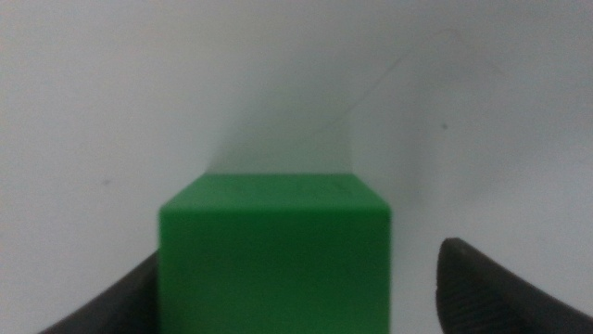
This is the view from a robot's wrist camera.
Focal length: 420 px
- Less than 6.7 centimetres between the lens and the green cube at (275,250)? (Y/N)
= N
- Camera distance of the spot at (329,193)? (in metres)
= 0.118
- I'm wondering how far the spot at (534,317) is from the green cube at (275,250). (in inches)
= 2.1
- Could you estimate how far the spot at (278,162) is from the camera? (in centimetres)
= 14.5
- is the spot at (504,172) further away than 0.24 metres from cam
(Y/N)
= N
